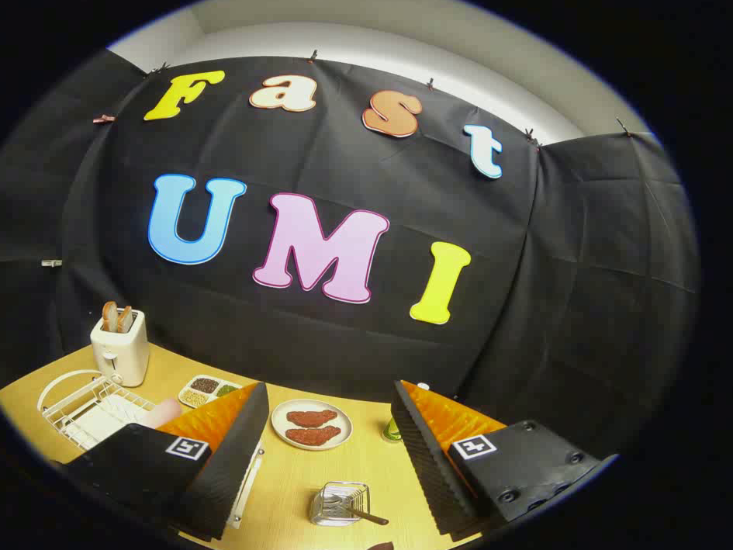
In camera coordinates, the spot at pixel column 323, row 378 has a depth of 72.9 cm.
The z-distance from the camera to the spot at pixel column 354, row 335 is 74.2 cm.
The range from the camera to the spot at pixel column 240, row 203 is 64.7 cm.
